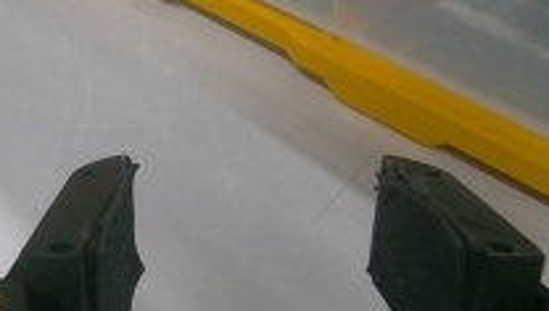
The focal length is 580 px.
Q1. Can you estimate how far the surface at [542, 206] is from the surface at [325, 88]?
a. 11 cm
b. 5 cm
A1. a

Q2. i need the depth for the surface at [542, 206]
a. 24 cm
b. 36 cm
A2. a

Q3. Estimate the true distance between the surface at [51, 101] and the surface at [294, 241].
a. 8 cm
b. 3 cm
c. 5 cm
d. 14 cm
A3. d

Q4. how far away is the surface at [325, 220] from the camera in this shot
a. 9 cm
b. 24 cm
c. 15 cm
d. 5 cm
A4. b

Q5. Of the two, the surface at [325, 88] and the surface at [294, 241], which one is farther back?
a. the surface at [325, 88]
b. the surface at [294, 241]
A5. a

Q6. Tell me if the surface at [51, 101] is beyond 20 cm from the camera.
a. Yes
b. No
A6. a

